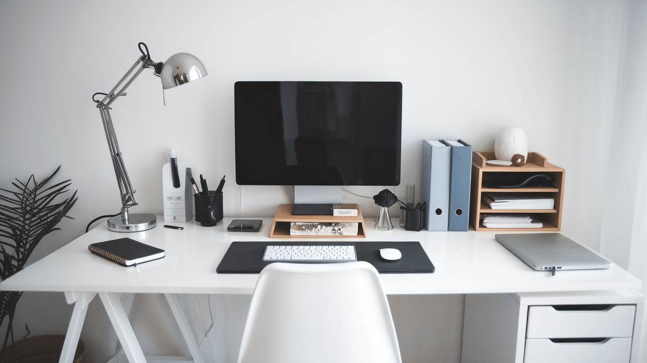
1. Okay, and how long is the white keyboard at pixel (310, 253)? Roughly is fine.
1 ft
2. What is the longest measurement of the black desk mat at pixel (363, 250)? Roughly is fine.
2 ft
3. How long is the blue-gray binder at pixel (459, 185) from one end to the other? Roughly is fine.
1 ft
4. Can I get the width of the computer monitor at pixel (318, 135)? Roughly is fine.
2 ft
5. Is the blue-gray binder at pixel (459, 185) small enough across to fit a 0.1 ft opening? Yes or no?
no
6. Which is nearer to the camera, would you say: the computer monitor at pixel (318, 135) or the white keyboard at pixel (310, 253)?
the white keyboard
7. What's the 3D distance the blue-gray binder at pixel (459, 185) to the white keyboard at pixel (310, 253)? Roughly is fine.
2 ft
